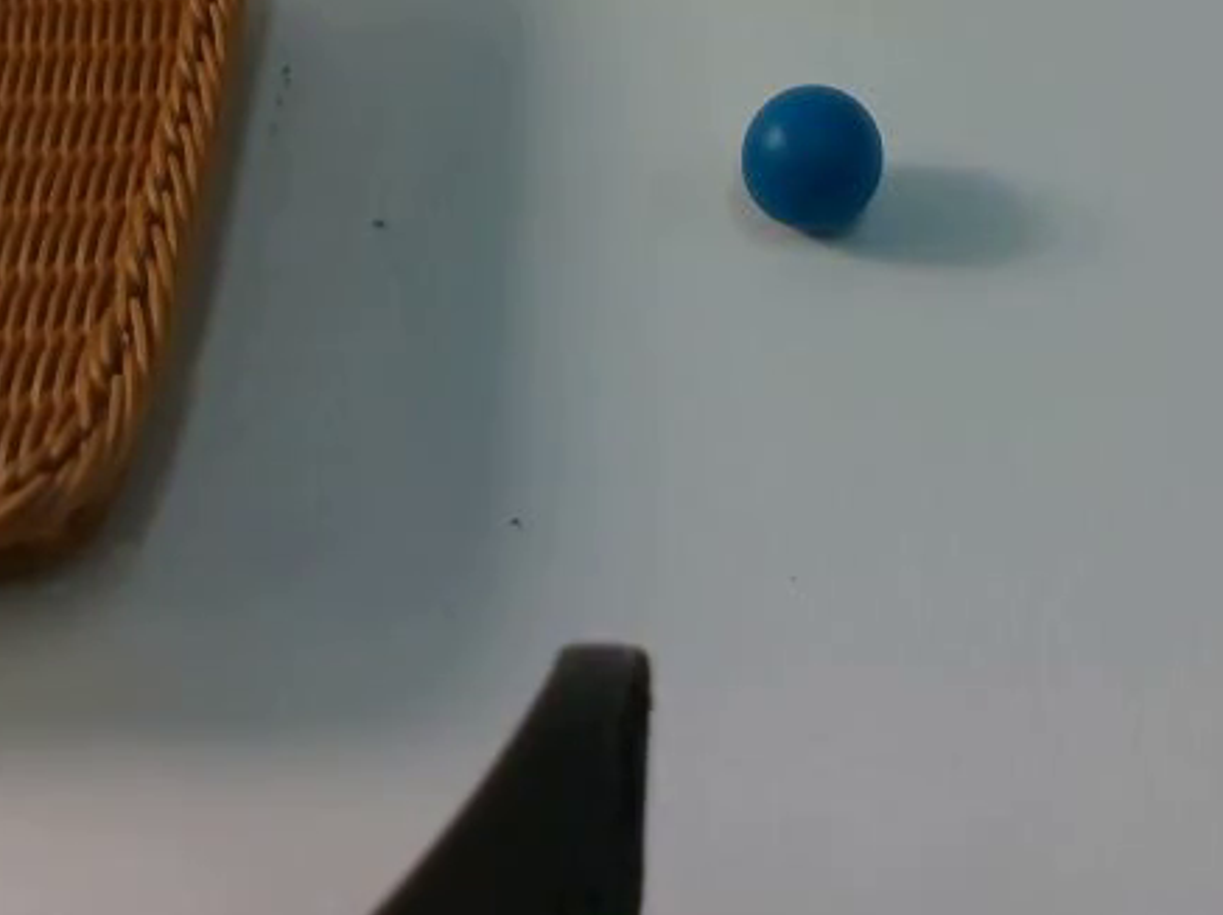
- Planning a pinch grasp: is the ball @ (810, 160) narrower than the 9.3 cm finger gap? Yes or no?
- yes
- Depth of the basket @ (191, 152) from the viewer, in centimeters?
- 48.1 cm
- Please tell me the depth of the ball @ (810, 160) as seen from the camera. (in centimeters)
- 49.3 cm
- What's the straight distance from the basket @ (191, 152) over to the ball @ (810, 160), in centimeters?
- 17.5 cm
